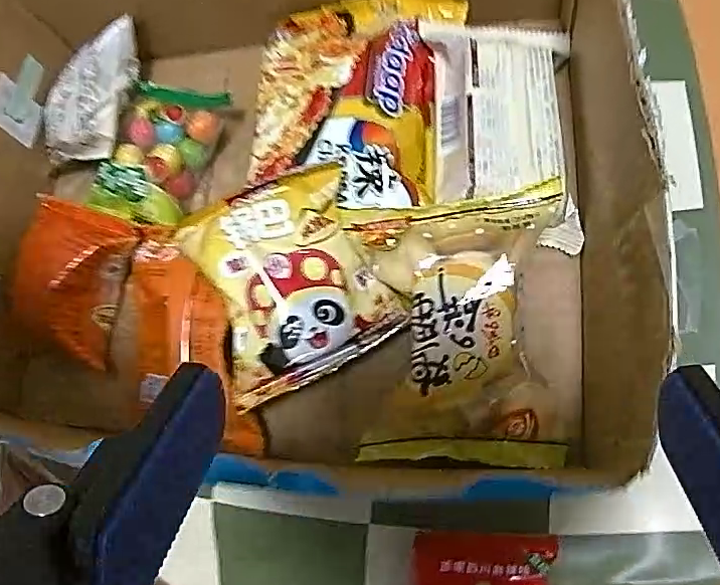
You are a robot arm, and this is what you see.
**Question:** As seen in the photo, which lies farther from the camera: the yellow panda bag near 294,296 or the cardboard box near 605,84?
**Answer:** yellow panda bag

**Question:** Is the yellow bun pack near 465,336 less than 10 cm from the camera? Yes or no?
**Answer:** No.

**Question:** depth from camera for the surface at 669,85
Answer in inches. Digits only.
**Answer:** 11.1

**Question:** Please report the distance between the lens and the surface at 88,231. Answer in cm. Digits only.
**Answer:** 29.9

